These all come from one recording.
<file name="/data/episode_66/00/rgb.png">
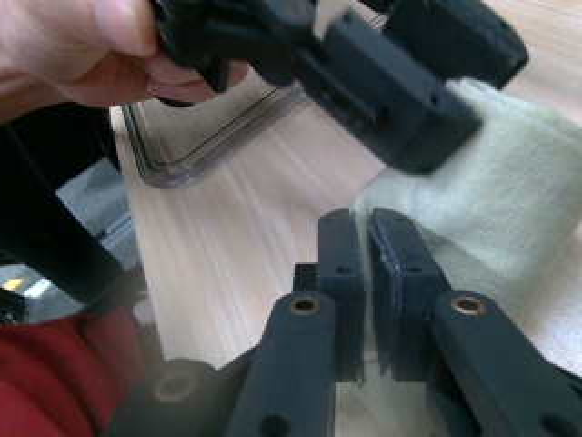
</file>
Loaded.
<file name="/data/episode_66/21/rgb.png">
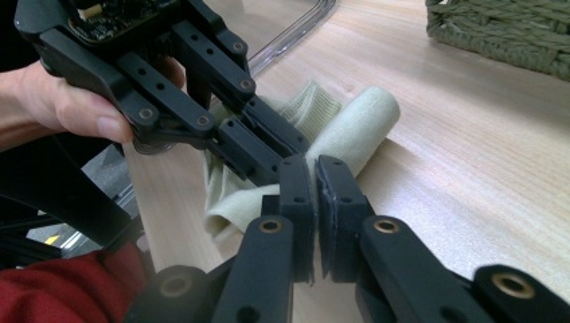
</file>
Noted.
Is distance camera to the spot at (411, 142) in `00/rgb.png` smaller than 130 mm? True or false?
True.
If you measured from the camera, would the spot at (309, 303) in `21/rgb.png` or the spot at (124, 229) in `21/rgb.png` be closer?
That would be the spot at (309, 303) in `21/rgb.png`.
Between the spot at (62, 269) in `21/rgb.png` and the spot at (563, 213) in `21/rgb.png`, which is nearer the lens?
The nearer one is the spot at (563, 213) in `21/rgb.png`.
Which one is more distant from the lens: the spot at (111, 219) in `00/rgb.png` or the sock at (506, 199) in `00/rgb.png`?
The spot at (111, 219) in `00/rgb.png` is deeper.
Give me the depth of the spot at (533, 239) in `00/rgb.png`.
The camera is 75 mm from the spot at (533, 239) in `00/rgb.png`.
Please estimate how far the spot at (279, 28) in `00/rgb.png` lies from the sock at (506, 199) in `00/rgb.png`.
Around 60 mm, point to point.
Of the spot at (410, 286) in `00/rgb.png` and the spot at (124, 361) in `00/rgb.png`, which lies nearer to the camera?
the spot at (410, 286) in `00/rgb.png`
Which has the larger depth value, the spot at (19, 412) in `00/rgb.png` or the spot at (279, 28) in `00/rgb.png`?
That would be the spot at (19, 412) in `00/rgb.png`.
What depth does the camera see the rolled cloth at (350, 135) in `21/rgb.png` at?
Roughly 102 mm from the viewpoint.
